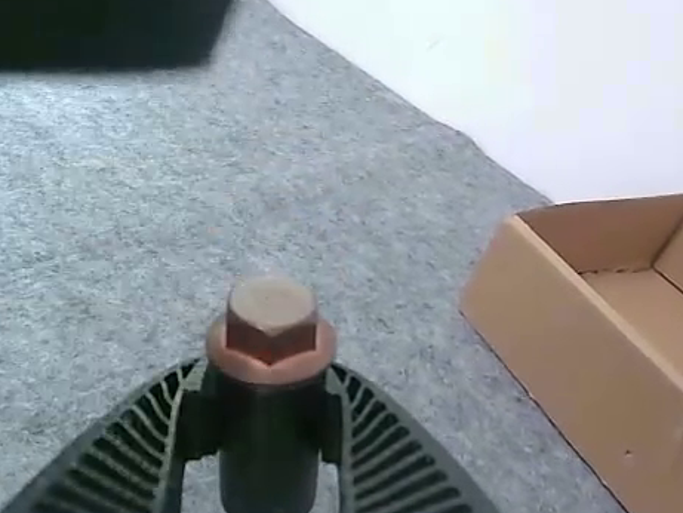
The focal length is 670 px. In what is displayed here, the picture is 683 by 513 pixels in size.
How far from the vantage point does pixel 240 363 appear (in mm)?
113

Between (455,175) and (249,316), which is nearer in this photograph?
(249,316)

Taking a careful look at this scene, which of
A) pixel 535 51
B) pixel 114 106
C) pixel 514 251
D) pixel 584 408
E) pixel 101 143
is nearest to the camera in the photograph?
pixel 584 408

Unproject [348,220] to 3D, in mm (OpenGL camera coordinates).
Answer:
(5, 23, -421)

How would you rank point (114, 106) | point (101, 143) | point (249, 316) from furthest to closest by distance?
1. point (114, 106)
2. point (101, 143)
3. point (249, 316)

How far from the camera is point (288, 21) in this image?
0.654 meters

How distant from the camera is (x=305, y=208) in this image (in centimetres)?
41.9

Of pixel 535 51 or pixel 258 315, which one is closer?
pixel 258 315

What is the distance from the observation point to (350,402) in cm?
11.8

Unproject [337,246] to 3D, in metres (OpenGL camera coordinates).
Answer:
(-0.003, 0.006, -0.398)

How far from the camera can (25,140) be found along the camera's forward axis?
0.392m

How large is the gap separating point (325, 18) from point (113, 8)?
1.991 ft

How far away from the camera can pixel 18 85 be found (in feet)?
1.423

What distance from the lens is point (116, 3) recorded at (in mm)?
65

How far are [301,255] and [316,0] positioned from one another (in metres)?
0.354

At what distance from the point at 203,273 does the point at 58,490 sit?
264 millimetres

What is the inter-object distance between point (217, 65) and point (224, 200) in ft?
0.600

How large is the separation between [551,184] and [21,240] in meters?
0.379

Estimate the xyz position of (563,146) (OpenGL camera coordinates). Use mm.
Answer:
(166, 82, -508)

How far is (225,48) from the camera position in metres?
0.564

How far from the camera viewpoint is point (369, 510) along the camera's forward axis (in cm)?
9.0

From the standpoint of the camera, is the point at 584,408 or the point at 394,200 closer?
the point at 584,408
